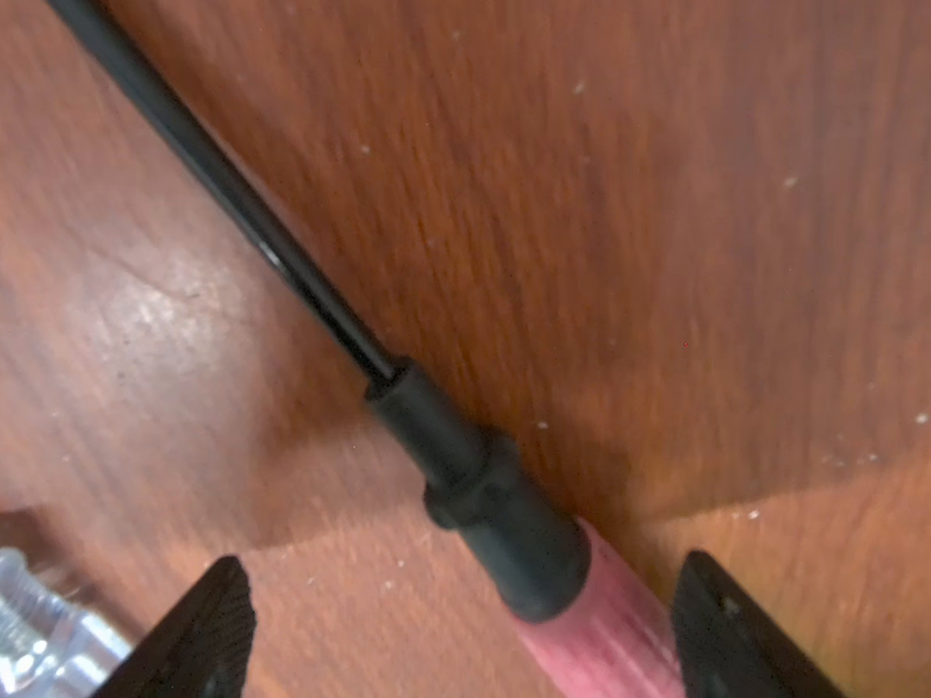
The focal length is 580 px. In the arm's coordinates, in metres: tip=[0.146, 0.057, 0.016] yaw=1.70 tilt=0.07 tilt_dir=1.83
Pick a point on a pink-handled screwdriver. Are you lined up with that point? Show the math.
Pink-handled screwdriver: pixel (597, 633)
Where the gripper would land: (476, 552)
Gap right in the picture ≈ 0.020 m
Gap up in the picture ≈ -0.005 m
Picture right, in the arm's axes = (cos(yaw), sin(yaw)) = (cos(1.70), sin(1.70)) = (-0.129, 0.992)
Picture up, in the arm's axes = (-sin(yaw), cos(yaw)) = (-0.992, -0.129)
Move = gap right × picture right + gap up × picture up = 0.020 × (-0.129, 0.992) + (-0.005) × (-0.992, -0.129) = (0.002, 0.020) m
Goal = tip + move = (0.146, 0.057) + (0.002, 0.020) = (0.148, 0.077) m
Length of the move = √(0.002² + 0.020²) = 0.02010 m
Lined up (within 0.02 m)? 0.02010 ≥ 0.02, so no
